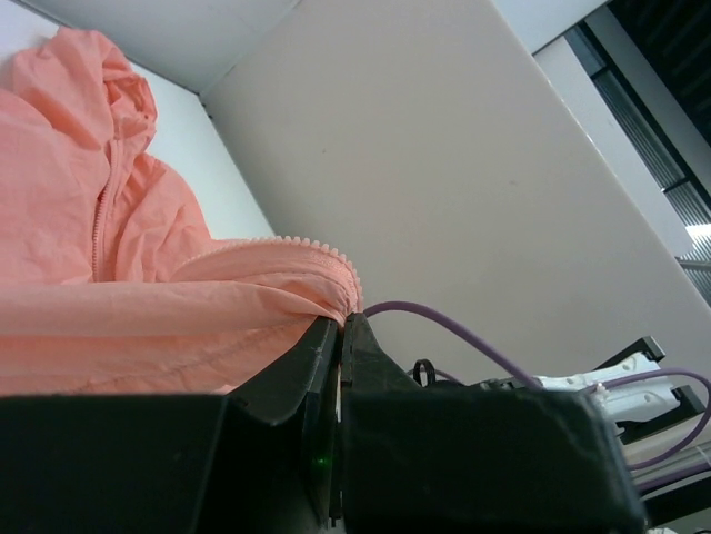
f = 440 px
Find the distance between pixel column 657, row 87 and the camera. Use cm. 347.9 centimetres
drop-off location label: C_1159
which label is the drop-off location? C_1159
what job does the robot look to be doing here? handling a zippered garment
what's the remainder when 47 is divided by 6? The remainder is 5.
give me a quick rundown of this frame A black gripper pinches the edge of a salmon-pink zippered garment on a white surface, with a pale panel behind and a white and black device with purple cables at the right.
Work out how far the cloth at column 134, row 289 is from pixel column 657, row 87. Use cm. 442.8 centimetres
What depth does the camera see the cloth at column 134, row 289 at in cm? 15.2 centimetres
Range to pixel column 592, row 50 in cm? 361.3 centimetres
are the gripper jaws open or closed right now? closed, pinching fabric
